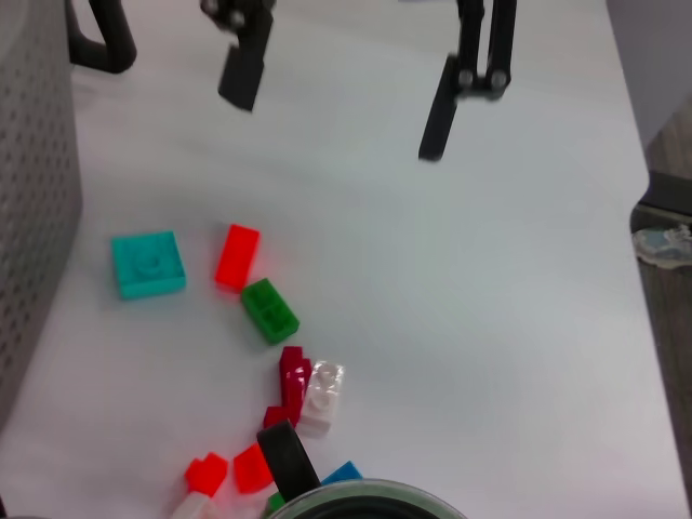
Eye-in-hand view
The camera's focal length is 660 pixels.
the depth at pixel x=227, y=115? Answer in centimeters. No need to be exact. Depth: 42 cm.
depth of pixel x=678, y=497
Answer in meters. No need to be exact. Roughly 0.32 m.
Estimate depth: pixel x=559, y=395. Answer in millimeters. Somewhere near 344 mm.
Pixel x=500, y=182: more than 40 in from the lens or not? no
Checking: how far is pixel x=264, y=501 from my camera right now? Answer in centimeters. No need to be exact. 28 cm or so.
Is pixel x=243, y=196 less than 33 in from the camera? yes
